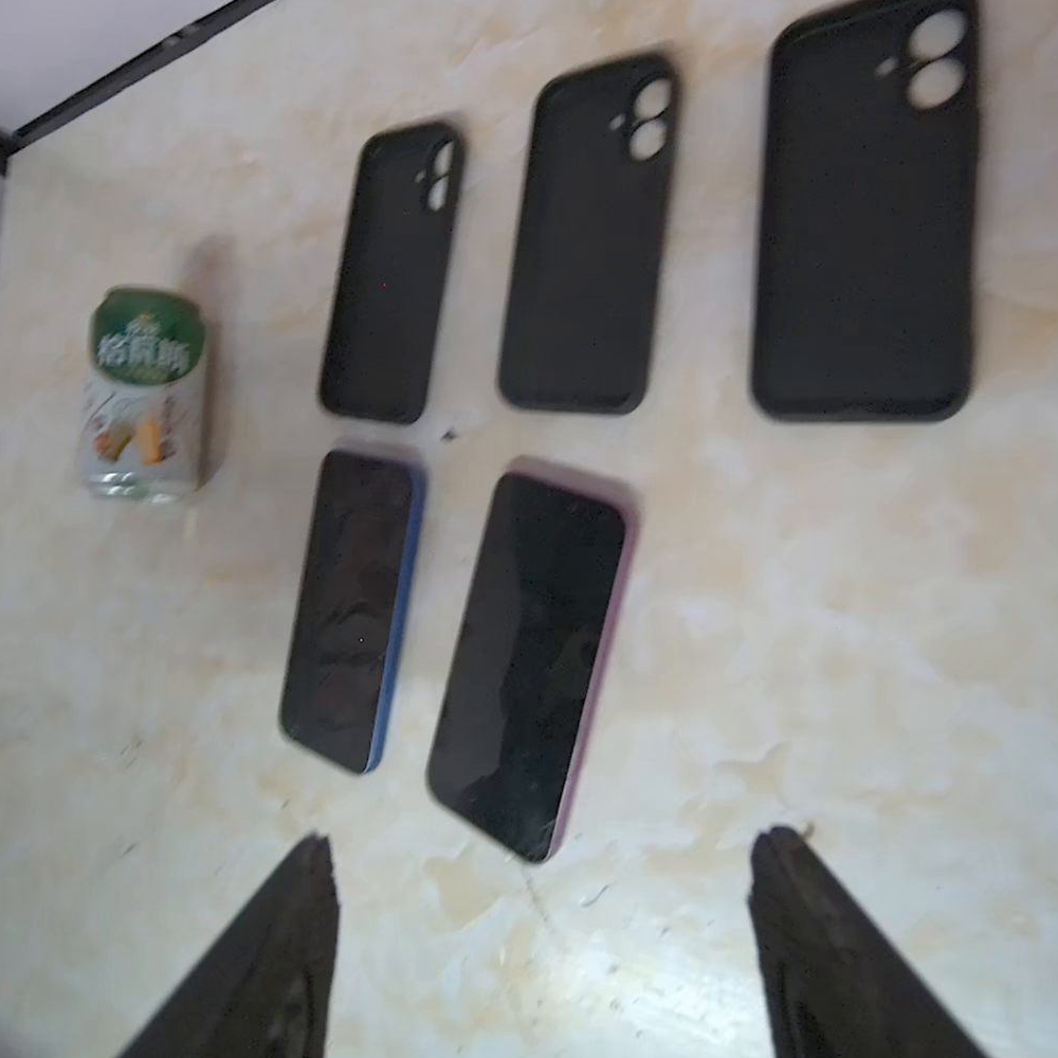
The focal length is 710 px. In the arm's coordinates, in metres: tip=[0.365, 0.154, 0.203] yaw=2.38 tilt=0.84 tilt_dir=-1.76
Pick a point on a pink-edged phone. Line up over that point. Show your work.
Pink-edged phone: pixel (553, 546)
Going straight down, the gripper lands at: (811, 715)
Offset right in the picture ≈ -0.100 m
Offset up in the picture ≈ 0.061 m
Picture right, in the arm's axes = (cos(yaw), sin(yaw)) = (cos(2.38), sin(2.38)) = (-0.724, 0.690)
Picture up, in the arm's axes = (-sin(yaw), cos(yaw)) = (-0.690, -0.724)
Move = offset right × picture right + offset up × picture up = -0.100 × (-0.724, 0.690) + 0.061 × (-0.690, -0.724) = (0.030, -0.113) m
New position = tip + move = (0.365, 0.154) + (0.030, -0.113) = (0.395, 0.041) m
Length of the move = √(0.030² + (-0.113)²) = 0.117 m
Already lined up (within 0.02 m)? 0.117 ≥ 0.02, so no
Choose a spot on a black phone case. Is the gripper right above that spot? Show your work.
Black phone case: pixel (384, 304)
Going straight down, the gripper lands at: (811, 715)
Offset right in the picture ≈ -0.202 m
Offset up in the picture ≈ 0.189 m
Picture right, in the arm's axes = (cos(yaw), sin(yaw)) = (cos(2.38), sin(2.38)) = (-0.724, 0.690)
Picture up, in the arm's axes = (-sin(yaw), cos(yaw)) = (-0.690, -0.724)
Move = offset right × picture right + offset up × picture up = -0.202 × (-0.724, 0.690) + 0.189 × (-0.690, -0.724) = (0.016, -0.276) m
New position = tip + move = (0.365, 0.154) + (0.016, -0.276) = (0.381, -0.122) m
Length of the move = √(0.016² + (-0.276)²) = 0.276 m
Lined up (within 0.02 m)? 0.276 ≥ 0.02, so no
